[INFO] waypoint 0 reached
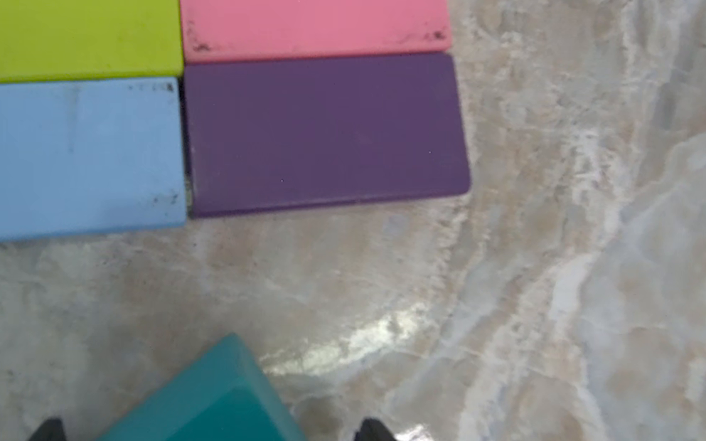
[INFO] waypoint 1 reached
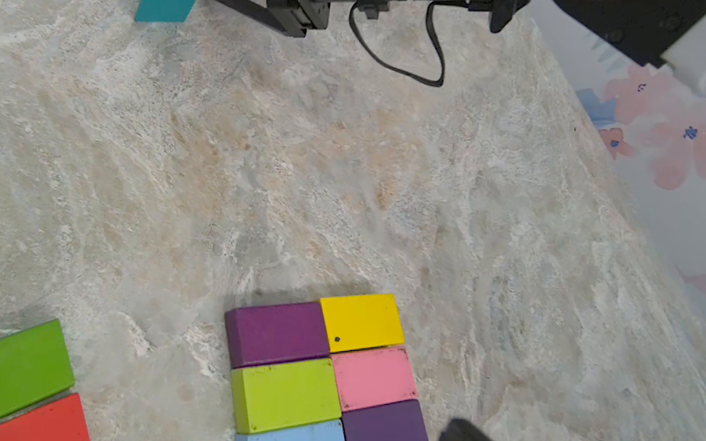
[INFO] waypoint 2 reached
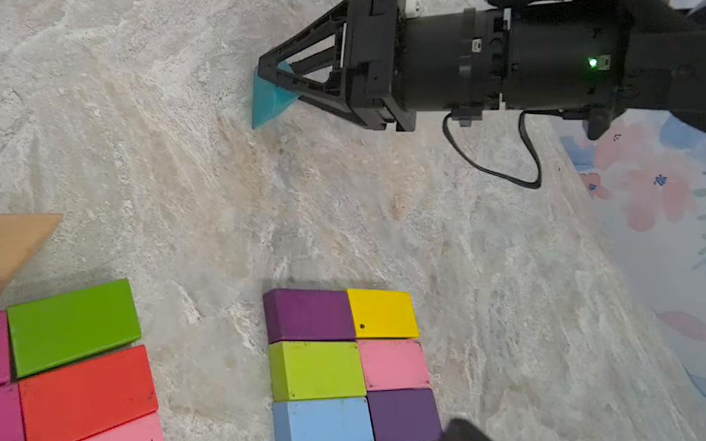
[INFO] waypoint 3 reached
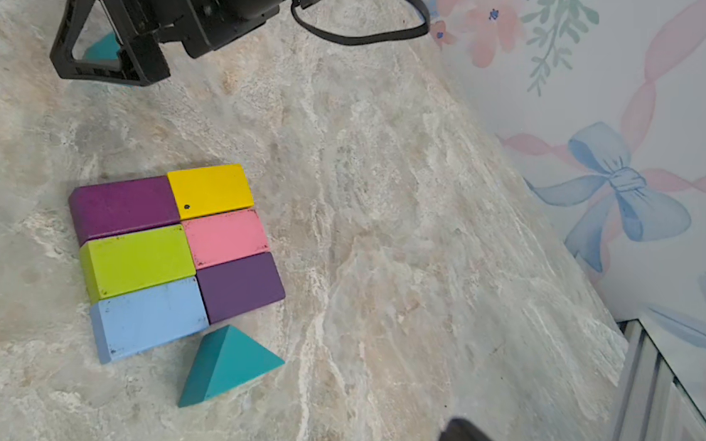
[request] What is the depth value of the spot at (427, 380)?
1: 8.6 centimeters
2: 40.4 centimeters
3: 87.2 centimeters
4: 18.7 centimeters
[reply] 2: 40.4 centimeters
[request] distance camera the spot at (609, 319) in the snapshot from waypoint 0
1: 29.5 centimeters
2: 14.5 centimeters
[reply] 2: 14.5 centimeters
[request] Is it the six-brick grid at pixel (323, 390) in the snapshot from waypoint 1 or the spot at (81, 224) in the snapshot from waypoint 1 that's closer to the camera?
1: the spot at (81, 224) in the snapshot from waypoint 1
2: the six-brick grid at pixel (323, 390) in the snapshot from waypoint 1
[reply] 1: the spot at (81, 224) in the snapshot from waypoint 1
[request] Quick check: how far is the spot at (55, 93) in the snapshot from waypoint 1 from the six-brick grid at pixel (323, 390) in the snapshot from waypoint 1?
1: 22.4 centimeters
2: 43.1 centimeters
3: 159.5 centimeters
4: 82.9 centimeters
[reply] 1: 22.4 centimeters
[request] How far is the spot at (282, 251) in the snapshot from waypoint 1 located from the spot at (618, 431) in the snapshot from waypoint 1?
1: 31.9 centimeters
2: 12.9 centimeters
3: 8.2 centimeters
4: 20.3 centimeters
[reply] 1: 31.9 centimeters
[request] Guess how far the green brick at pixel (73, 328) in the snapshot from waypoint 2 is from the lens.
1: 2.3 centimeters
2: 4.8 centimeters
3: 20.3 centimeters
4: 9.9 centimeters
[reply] 3: 20.3 centimeters
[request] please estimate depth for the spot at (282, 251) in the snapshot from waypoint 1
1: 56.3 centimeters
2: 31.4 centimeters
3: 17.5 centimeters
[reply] 2: 31.4 centimeters
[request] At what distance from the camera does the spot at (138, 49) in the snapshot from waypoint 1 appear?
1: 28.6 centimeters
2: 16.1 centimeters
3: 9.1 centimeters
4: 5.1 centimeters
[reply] 1: 28.6 centimeters
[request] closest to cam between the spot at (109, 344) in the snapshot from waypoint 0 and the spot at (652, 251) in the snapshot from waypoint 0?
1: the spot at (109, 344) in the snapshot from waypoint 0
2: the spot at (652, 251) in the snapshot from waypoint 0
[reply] 1: the spot at (109, 344) in the snapshot from waypoint 0
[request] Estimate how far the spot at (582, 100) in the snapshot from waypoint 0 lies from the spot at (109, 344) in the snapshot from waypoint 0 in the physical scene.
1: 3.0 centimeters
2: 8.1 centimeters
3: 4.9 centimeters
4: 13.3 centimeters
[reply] 4: 13.3 centimeters
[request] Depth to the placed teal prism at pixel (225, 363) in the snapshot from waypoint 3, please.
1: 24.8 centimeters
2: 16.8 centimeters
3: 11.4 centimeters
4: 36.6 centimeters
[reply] 1: 24.8 centimeters
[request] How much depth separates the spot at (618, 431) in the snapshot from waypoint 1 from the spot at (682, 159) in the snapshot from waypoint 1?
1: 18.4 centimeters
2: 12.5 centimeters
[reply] 1: 18.4 centimeters
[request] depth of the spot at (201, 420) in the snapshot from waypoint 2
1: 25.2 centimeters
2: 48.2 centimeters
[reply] 1: 25.2 centimeters
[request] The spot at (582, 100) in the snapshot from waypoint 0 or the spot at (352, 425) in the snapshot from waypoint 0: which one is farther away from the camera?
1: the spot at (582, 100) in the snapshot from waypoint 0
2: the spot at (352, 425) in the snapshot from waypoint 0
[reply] 1: the spot at (582, 100) in the snapshot from waypoint 0
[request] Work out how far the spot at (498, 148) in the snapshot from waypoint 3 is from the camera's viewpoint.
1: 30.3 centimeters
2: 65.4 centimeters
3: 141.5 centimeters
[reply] 2: 65.4 centimeters
